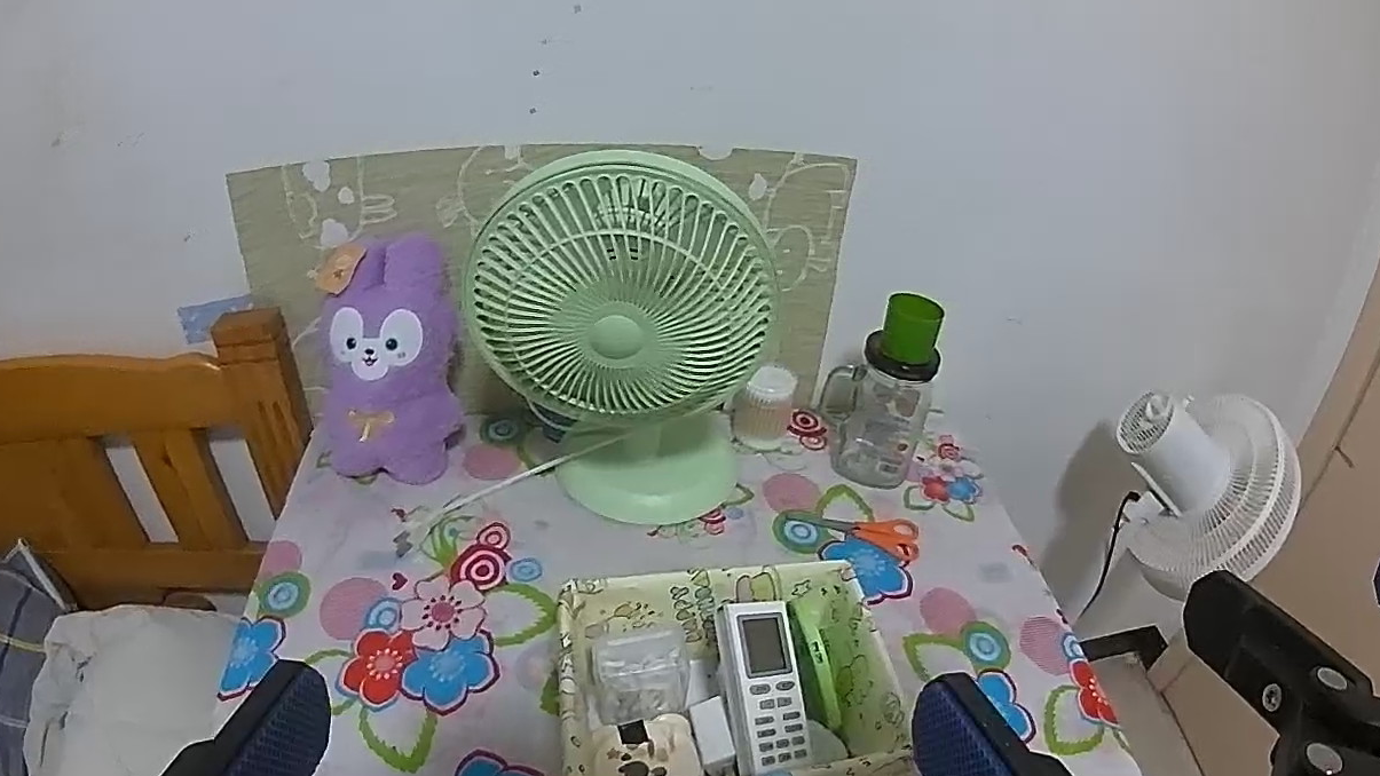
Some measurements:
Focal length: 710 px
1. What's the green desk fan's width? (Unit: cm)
21.4 cm
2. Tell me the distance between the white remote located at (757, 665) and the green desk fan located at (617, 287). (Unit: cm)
24.9 cm
